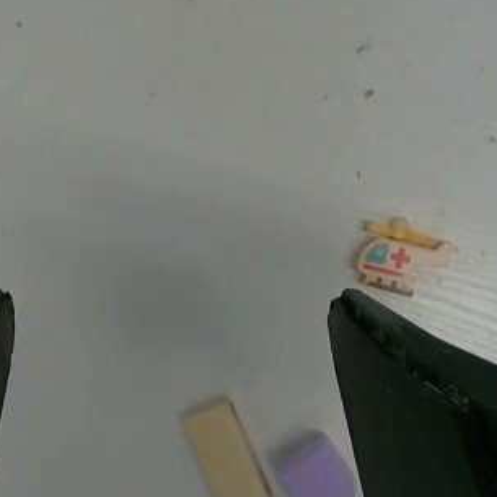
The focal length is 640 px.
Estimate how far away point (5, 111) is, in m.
0.421
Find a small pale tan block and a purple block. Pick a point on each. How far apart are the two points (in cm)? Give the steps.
Small pale tan block: pixel (230, 466), depth ≈ 35.0 cm
Purple block: pixel (313, 473), depth ≈ 32.5 cm
Gap across the image ≈ 4.1 cm
Depth gap = 35.0 − 32.5 = 2.5 cm
Total distance = √(gap across the image² + depth gap²) = √(4.1² + 2.5²) = 4.8 cm
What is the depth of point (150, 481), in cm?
37.3
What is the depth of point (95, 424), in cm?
38.5
